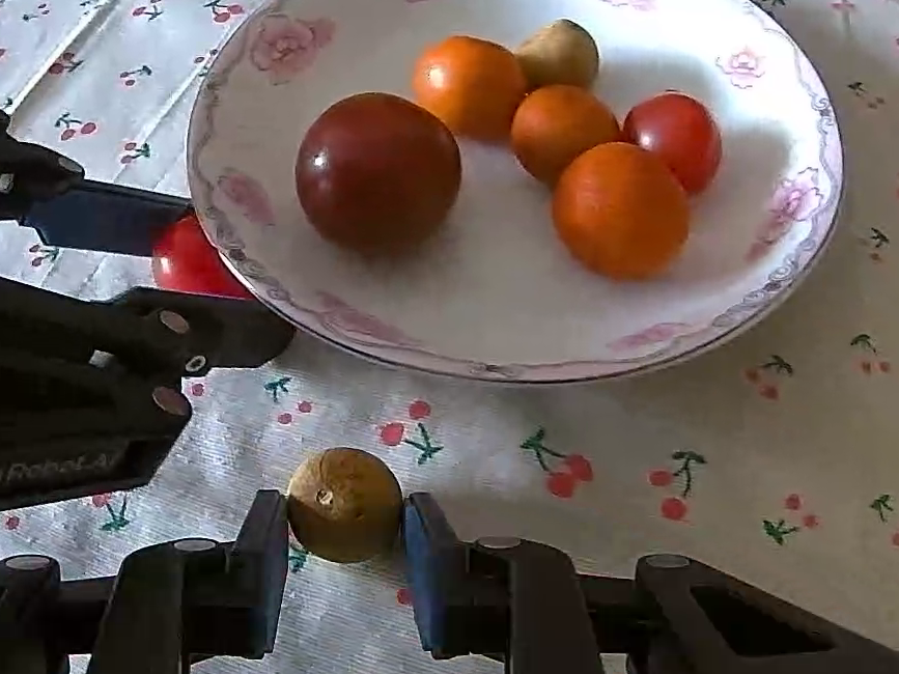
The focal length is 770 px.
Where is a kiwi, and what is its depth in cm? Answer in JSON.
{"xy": [344, 499], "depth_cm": 13.9}
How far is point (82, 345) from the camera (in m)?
0.137
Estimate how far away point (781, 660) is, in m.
0.062
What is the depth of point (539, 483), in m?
0.175
